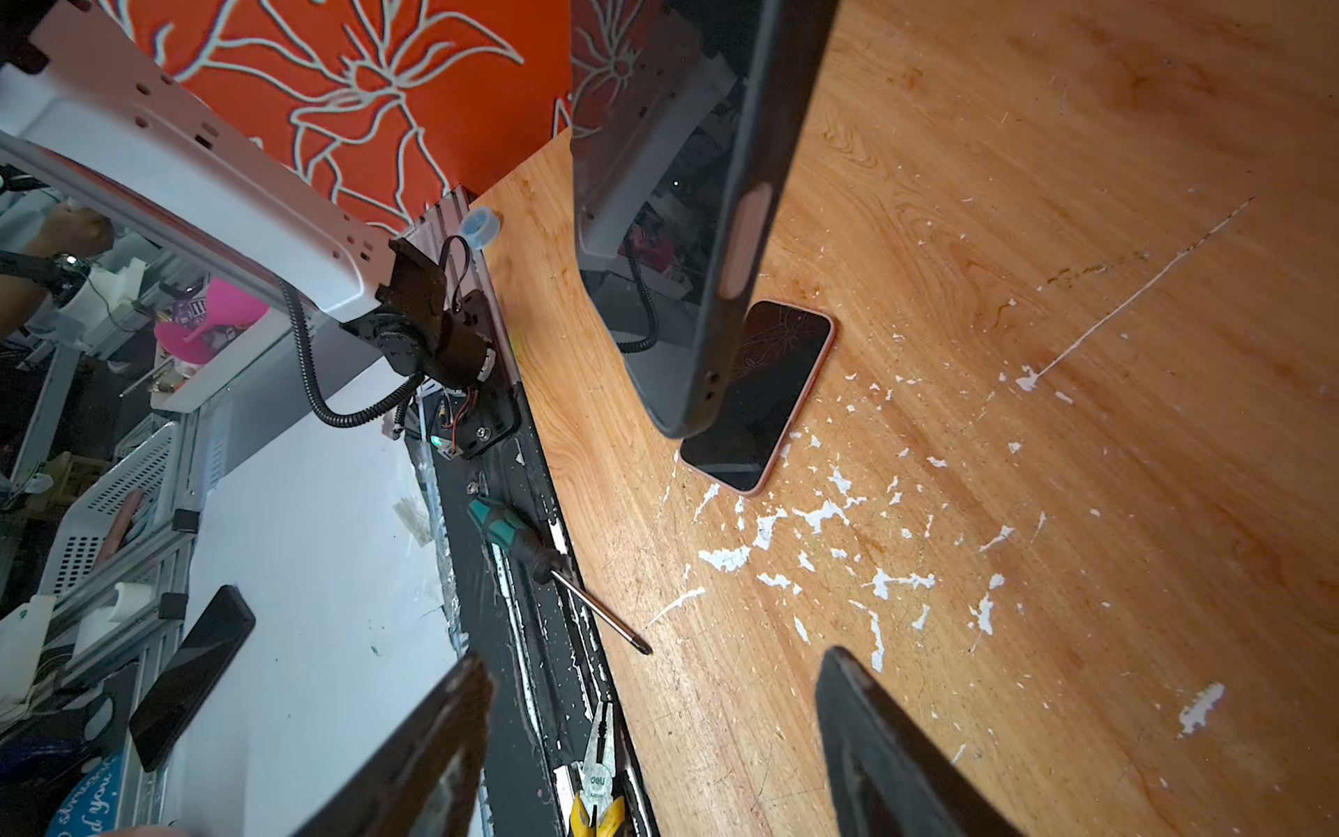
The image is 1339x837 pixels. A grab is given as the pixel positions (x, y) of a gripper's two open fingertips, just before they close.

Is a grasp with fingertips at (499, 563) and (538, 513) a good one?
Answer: Yes

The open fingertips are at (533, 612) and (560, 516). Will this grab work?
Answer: Yes

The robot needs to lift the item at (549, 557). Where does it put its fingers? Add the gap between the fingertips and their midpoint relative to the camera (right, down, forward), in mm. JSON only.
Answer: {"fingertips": [[525, 596], [543, 503]], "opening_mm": 73, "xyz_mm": [-104, 112, 405]}

